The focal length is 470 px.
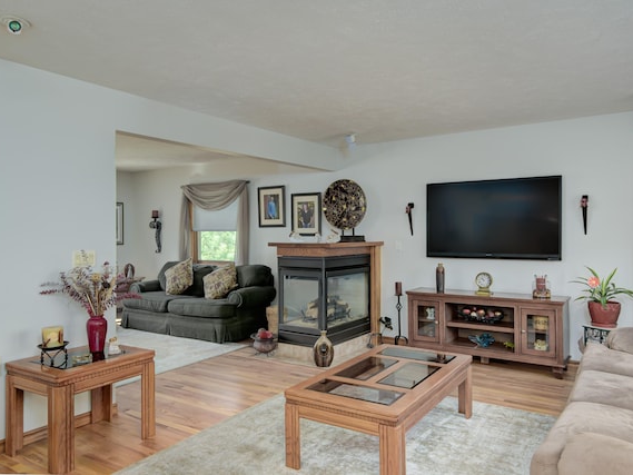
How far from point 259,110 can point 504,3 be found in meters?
2.39

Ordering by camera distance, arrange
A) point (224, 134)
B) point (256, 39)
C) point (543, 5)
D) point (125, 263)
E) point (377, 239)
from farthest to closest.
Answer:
point (125, 263) → point (377, 239) → point (224, 134) → point (256, 39) → point (543, 5)

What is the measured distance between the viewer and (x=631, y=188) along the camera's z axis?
433 centimetres

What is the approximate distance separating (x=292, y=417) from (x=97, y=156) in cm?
230

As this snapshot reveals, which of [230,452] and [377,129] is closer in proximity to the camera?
[230,452]

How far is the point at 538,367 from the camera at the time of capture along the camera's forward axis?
4.55 metres

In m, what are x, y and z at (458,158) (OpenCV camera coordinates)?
(1.59, -0.88, 5.24)

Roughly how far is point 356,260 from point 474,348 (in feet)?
5.25

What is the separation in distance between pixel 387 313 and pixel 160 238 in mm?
4325

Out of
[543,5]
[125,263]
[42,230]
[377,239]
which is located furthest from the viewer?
[125,263]

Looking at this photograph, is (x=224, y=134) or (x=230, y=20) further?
(x=224, y=134)

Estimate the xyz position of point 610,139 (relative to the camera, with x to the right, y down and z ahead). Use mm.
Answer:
(2775, -925, 4409)

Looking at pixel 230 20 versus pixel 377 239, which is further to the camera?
pixel 377 239

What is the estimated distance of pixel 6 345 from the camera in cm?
299

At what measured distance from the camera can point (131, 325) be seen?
674 cm

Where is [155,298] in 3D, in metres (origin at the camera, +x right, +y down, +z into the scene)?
(-2.21, 0.84, 6.52)

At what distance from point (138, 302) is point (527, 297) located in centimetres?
502

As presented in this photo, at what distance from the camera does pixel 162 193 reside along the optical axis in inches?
318

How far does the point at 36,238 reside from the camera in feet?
10.3

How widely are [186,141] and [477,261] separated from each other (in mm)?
3257

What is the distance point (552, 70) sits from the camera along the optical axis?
3163mm

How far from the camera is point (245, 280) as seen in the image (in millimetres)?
6423

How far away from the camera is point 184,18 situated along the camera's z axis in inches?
94.4
